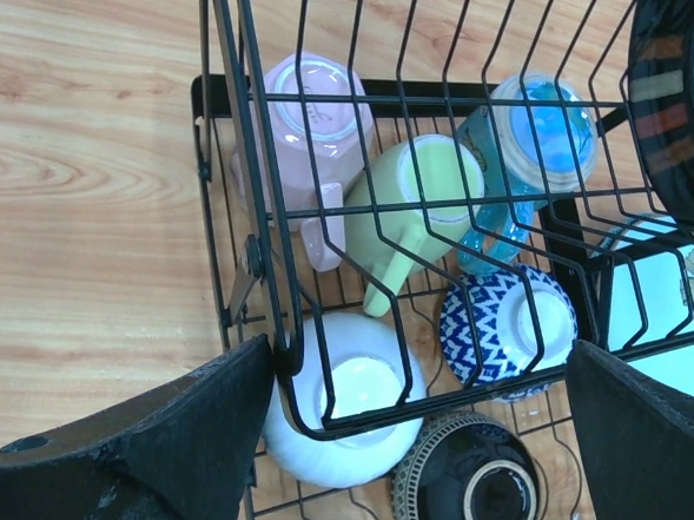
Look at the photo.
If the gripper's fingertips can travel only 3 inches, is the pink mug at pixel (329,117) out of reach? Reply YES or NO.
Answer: YES
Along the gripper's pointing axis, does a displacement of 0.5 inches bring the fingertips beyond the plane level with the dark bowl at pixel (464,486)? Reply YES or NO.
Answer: NO
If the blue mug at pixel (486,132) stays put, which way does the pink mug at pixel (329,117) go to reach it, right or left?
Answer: right
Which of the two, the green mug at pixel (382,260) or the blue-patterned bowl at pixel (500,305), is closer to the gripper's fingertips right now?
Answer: the green mug
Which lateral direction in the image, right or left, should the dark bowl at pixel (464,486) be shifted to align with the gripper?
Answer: left
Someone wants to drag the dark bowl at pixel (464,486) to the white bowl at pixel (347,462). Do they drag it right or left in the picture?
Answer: left
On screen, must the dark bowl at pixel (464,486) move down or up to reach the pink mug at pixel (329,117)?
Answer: up
